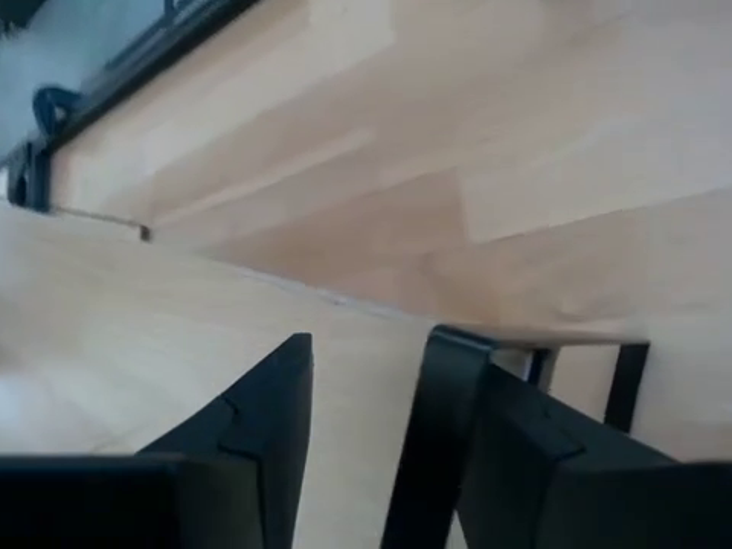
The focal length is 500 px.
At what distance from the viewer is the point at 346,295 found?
31.5 centimetres

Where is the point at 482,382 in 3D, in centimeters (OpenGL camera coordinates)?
(1.9, -1.7, -8.2)

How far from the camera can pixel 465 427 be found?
83 millimetres

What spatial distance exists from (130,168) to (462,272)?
374 mm

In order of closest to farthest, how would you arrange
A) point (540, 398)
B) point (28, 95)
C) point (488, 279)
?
point (540, 398) < point (488, 279) < point (28, 95)

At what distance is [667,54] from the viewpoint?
0.755ft

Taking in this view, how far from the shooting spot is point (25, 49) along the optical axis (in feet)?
9.727

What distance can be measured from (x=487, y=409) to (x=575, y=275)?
184 millimetres

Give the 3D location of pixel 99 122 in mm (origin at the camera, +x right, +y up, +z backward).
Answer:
(-299, 170, -530)

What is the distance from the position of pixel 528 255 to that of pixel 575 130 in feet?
0.212

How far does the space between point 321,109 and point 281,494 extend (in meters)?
0.312

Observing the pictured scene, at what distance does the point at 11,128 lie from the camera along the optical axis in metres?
2.935

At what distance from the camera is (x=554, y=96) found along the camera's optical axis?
0.840ft

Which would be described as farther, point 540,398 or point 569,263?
point 569,263

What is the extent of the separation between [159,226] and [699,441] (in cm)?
41.5

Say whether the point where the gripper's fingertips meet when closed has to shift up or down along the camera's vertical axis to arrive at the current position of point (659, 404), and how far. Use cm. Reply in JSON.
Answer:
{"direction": "down", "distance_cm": 3.7}

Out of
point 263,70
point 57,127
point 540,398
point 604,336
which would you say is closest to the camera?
point 540,398

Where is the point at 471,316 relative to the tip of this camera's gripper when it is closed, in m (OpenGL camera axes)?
(0.054, -0.004, -0.158)

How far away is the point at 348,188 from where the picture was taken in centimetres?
32.5

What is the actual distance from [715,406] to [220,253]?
1.054ft

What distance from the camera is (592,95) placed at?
246 mm

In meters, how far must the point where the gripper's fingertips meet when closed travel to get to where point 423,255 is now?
0.184

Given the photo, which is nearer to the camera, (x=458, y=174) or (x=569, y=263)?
(x=569, y=263)

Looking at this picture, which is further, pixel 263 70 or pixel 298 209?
pixel 263 70

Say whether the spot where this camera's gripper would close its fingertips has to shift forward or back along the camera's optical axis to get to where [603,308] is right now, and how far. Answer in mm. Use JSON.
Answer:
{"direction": "forward", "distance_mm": 124}

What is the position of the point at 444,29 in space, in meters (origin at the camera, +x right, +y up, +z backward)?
(0.046, 0.145, -0.296)

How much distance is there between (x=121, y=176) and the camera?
492 millimetres
